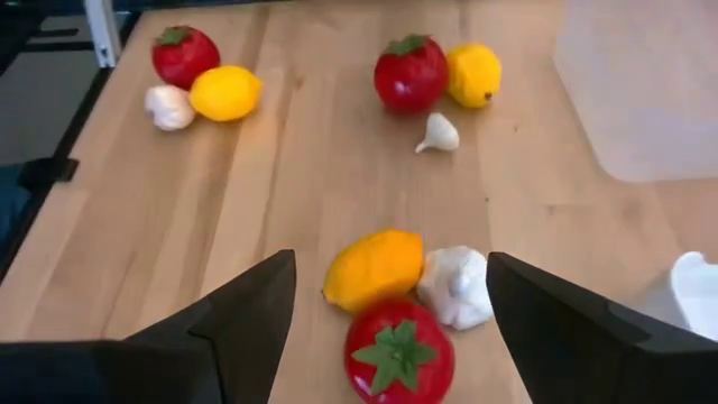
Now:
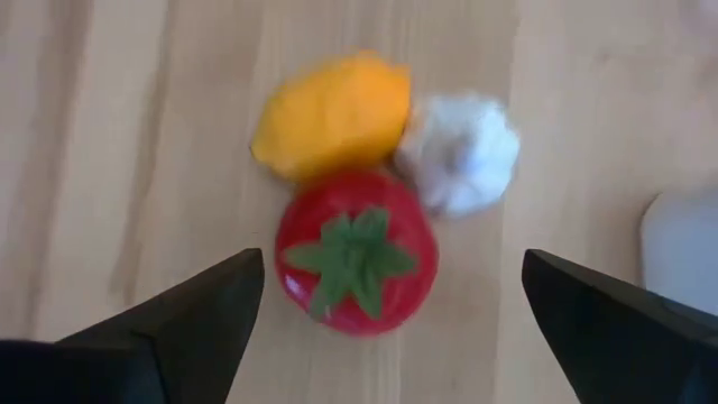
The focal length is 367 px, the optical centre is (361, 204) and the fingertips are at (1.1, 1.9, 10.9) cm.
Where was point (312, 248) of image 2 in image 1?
[370, 350]
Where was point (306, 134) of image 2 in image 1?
[359, 280]
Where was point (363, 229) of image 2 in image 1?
[401, 335]
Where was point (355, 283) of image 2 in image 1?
[399, 372]
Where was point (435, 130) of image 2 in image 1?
[441, 269]
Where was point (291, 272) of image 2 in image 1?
[357, 370]
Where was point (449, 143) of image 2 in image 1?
[450, 275]
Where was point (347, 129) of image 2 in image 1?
[385, 275]
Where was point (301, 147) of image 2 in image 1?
[356, 288]
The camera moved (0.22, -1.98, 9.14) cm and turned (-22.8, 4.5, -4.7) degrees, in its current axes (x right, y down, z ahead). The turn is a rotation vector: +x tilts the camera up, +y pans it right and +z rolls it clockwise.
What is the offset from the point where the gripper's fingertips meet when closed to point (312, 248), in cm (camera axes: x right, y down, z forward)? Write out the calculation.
In image 1: (370, 350)
Lens distortion: small
Without the rotation = (370, 350) rotated by (22.8, -4.5, 4.7) degrees = (336, 196)
Disparity in y = 196 - 248 = -52 px
Pixels from centre = 196 - 204 = -8 px
Depth = (focal length × move down - pixels from centre × move ahead) / disparity = (367 × (-1.98) - (-8) × 9.14) / (-52) = (-726.66 - (-73.12)) / (-52) = -653.54 / (-52) = 12.6 cm
Right of the camera = (x - centre x) × depth / focal length = (312 - 361) × 12.6 / 367 = -1.7 cm
Down from the camera = (y - centre y) × depth / focal length = (248 - 204) × 12.6 / 367 = 1.5 cm
From the fingertips = (right, down, depth) - fingertips = (-1.7, 1.5, 12.6) - (1.1, 1.9, 10.9) = (-2.8, -0.4, 1.7) cm
Between the fingers? no
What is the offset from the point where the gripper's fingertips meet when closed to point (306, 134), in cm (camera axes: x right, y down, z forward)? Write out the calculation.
In image 1: (359, 280)
Lens distortion: small
Without the rotation = (359, 280) rotated by (22.8, -4.5, 4.7) degrees = (330, 130)
Disparity in x = 330 - 306 = 24 px
Pixels from centre = 330 - 361 = -31 px
Depth = (focal length × move right - pixels from centre × move ahead) / disparity = (367 × 0.22 - (-31) × 9.14) / 24 = (80.74 - (-283.34)) / 24 = 364.08 / 24 = 15.2 cm
Right of the camera = (x - centre x) × depth / focal length = (306 - 361) × 15.2 / 367 = -2.3 cm
Down from the camera = (y - centre y) × depth / focal length = (134 - 204) × 15.2 / 367 = -2.9 cm
From the fingertips = (right, down, depth) - fingertips = (-2.3, -2.9, 15.2) - (1.1, 1.9, 10.9) = (-3.4, -4.8, 4.3) cm
Between the fingers? no
